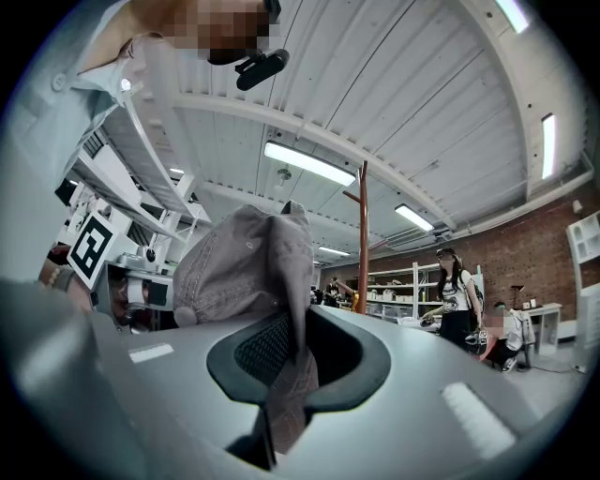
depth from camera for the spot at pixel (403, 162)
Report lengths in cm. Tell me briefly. Along the camera's viewing axis, the spot at pixel (403, 162) is 162.9 cm out.
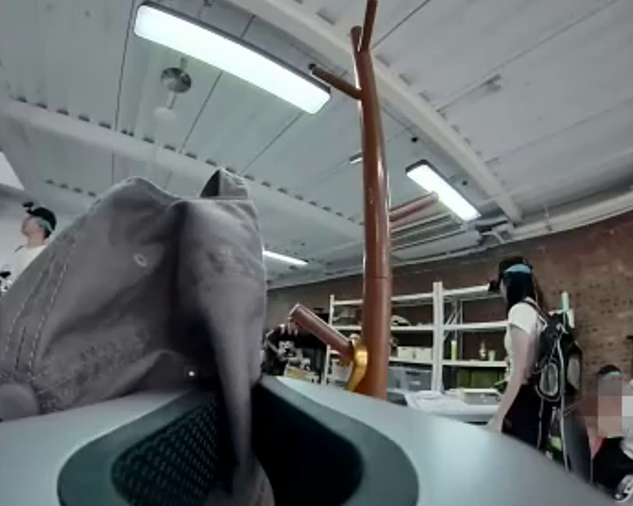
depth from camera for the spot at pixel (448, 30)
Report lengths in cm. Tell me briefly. Along the camera's viewing axis, the spot at pixel (448, 30) is 142.6 cm out.
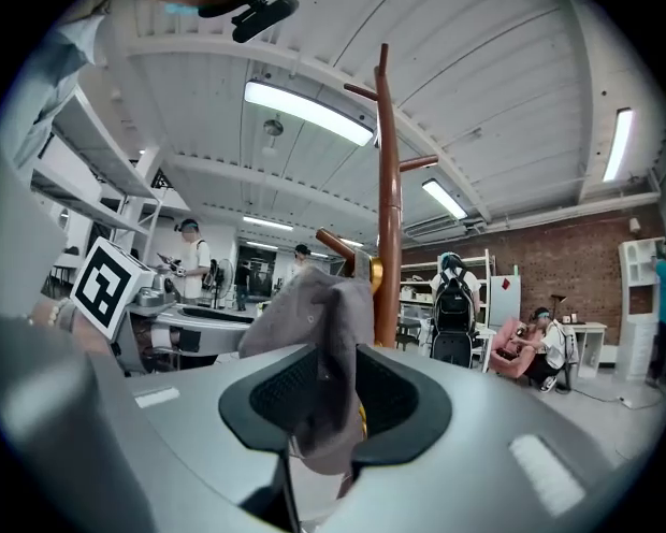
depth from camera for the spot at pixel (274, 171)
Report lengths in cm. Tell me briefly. Along the camera's viewing axis, the spot at pixel (274, 171) is 241.0 cm out.
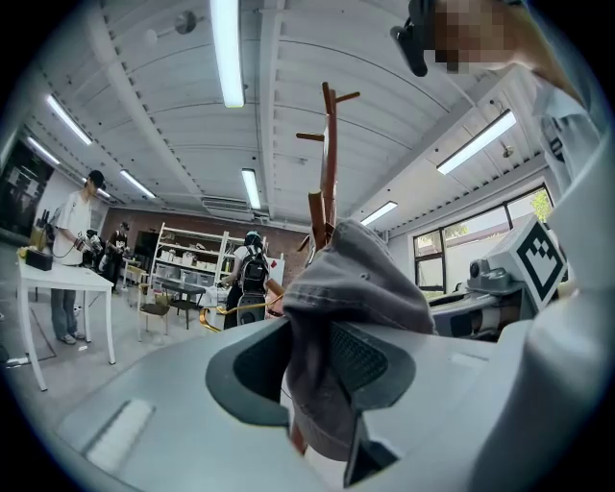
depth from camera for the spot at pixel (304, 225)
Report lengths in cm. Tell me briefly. Along the camera's viewing axis, the spot at pixel (304, 225) is 419.7 cm out.
